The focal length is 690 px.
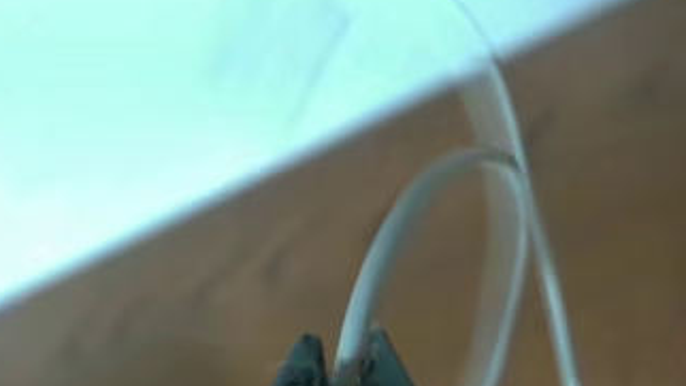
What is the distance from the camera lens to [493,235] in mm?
490

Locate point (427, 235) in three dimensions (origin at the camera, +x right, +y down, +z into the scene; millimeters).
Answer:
(62, 31, 523)

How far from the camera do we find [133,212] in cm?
69.6

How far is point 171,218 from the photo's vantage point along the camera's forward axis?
70.7 centimetres

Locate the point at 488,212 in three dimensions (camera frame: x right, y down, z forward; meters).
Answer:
(0.103, 0.013, 0.498)

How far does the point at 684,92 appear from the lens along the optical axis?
44.3 cm

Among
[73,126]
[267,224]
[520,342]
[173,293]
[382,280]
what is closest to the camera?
[520,342]

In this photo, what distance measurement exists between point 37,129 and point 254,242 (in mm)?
210

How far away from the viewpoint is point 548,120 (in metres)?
0.495

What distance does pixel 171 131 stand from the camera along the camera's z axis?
22.85 inches

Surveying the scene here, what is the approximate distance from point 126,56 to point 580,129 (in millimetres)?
328

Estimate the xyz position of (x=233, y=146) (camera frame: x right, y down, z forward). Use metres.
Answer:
(-0.097, -0.042, 0.604)

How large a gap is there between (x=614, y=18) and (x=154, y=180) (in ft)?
1.370

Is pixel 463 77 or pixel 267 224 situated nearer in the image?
pixel 463 77

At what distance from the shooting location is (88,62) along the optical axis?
0.504 m

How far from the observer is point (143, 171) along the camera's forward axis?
24.96 inches

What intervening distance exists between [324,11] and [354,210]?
0.173m

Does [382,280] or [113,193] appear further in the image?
[113,193]

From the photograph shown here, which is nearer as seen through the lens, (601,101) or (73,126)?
(601,101)

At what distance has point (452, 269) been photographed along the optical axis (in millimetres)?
500

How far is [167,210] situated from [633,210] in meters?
0.441

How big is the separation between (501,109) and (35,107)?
0.368 m

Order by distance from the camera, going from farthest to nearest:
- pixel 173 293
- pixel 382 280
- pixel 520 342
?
pixel 173 293 > pixel 382 280 > pixel 520 342
